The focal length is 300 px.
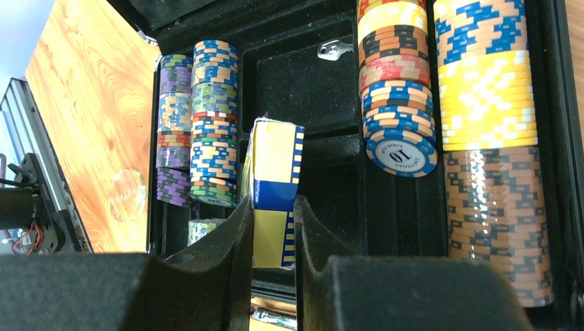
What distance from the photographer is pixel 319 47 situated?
22.7cm

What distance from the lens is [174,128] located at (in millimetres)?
251

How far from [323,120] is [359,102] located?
38 mm

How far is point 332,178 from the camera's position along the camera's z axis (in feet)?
0.696

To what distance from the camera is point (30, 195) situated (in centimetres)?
45.0

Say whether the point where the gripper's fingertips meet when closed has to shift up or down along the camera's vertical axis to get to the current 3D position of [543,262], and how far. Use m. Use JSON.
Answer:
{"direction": "down", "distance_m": 0.022}

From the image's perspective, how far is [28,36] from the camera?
552 millimetres

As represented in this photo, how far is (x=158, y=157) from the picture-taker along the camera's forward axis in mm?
255

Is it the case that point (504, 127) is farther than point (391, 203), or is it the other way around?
point (391, 203)

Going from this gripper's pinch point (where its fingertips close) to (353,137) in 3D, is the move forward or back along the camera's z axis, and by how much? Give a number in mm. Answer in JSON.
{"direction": "forward", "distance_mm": 57}

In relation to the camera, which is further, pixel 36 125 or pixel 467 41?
pixel 36 125

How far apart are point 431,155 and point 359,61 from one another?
0.229 ft

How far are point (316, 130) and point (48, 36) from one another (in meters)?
0.582

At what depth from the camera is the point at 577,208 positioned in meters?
0.122

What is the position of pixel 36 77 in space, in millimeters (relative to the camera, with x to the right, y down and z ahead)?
(-466, -158, 539)

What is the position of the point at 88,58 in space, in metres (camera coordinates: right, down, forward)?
(-0.301, -0.158, 0.440)

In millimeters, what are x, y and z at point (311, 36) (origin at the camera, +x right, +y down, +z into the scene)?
(17, -95, 220)

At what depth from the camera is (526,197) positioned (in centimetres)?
12.7

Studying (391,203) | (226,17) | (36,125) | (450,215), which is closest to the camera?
(450,215)

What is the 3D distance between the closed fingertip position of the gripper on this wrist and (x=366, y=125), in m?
0.069

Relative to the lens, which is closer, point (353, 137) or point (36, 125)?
point (353, 137)

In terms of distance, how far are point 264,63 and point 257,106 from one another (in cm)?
3.8

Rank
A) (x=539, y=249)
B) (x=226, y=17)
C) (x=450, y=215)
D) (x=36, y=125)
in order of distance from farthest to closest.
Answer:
(x=36, y=125) > (x=226, y=17) > (x=450, y=215) > (x=539, y=249)

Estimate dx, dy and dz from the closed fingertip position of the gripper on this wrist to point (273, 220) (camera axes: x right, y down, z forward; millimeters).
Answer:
(-1, 6, -16)

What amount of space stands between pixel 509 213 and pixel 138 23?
31.5 centimetres

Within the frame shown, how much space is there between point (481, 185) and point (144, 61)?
37.6 cm

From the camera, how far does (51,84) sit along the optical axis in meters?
0.500
